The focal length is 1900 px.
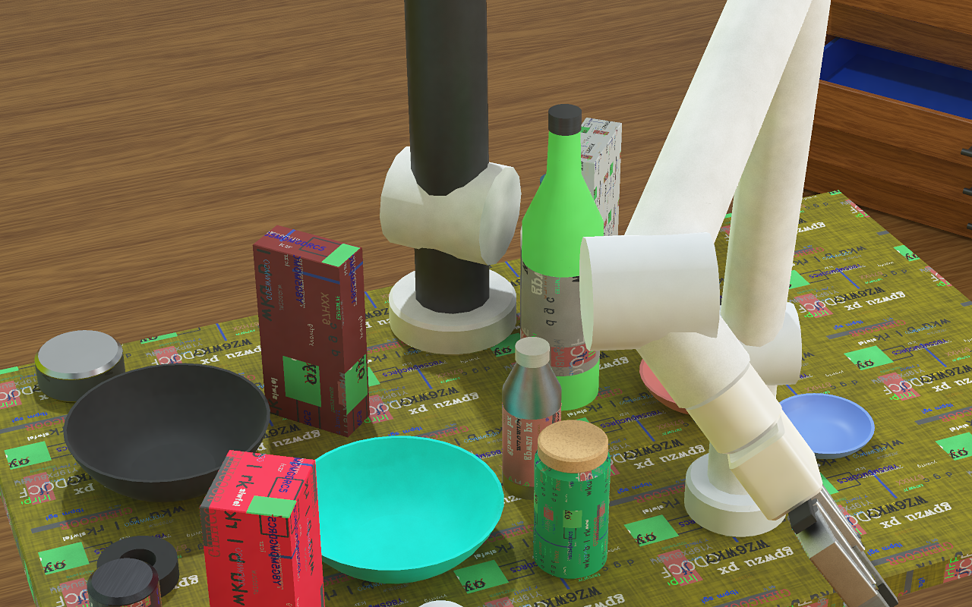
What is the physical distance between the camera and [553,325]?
1.779 m

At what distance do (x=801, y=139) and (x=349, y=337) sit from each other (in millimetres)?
499

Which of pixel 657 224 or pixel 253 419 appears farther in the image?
pixel 253 419

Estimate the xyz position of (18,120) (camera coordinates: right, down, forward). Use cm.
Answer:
(-92.4, -36.2, 375.7)

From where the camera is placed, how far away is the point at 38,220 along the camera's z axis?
11.203 ft

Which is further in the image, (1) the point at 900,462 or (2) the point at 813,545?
(1) the point at 900,462

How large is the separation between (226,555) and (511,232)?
58.1cm

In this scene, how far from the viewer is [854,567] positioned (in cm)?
113.3

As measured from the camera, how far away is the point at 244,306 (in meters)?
3.165

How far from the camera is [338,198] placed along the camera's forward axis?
347.9 centimetres

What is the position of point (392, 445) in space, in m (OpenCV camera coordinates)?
(-0.084, 0.127, 1.706)

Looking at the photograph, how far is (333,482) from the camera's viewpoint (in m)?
1.685

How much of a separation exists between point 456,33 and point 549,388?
34.5 cm

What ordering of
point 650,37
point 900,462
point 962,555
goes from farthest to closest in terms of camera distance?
point 650,37, point 900,462, point 962,555

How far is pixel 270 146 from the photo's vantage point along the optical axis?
3.655 meters

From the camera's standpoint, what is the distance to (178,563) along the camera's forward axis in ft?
5.308

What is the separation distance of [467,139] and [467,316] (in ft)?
0.640
